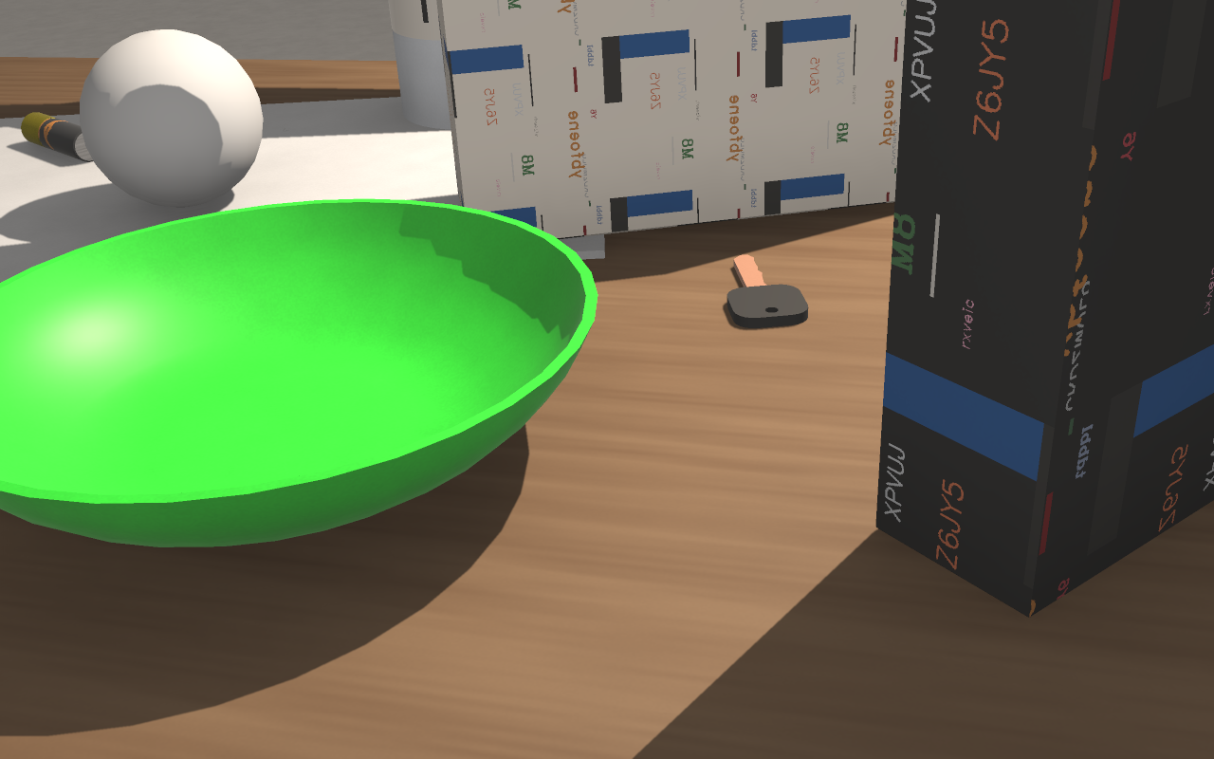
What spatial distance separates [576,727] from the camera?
23.6 cm

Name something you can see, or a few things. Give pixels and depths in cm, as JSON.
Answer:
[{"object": "key", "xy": [763, 300], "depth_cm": 39.0}, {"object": "battery", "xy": [55, 135], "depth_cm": 55.7}]

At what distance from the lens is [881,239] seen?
0.44 meters

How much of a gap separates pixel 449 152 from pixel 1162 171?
0.36 metres

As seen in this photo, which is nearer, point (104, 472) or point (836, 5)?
point (104, 472)

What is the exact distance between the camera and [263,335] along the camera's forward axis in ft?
1.23

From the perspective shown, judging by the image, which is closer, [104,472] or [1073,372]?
[1073,372]

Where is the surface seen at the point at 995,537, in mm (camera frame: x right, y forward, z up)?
(79, 256, -32)

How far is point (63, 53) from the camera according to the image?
12.946ft

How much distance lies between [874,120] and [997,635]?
23.9 cm

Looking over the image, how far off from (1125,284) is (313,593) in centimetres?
17.7

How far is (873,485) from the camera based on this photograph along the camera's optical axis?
0.992 ft

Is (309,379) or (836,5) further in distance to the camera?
(836,5)

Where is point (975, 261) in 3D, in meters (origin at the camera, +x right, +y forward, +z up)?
(0.069, 0.237, 0.022)

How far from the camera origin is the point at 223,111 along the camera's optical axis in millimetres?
464

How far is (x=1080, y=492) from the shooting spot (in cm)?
25.0

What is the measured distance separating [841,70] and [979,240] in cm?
21.5

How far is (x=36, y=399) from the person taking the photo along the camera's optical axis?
1.085ft
